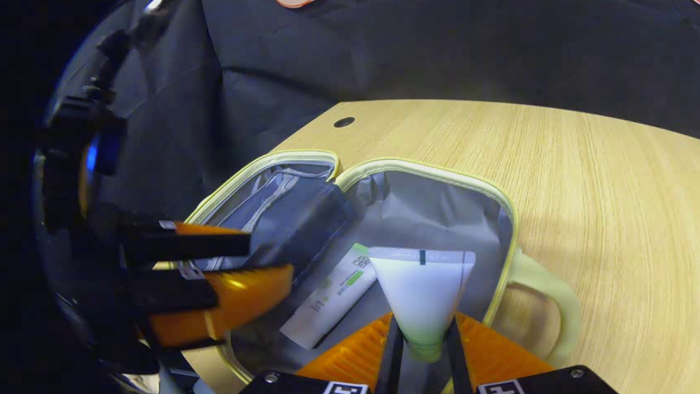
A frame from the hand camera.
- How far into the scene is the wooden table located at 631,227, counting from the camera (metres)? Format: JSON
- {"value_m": 0.168}
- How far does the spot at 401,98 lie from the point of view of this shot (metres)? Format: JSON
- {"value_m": 0.596}
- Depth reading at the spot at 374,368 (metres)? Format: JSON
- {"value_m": 0.085}
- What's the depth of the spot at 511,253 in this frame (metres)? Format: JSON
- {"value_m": 0.164}
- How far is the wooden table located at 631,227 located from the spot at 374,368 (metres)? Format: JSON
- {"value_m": 0.320}
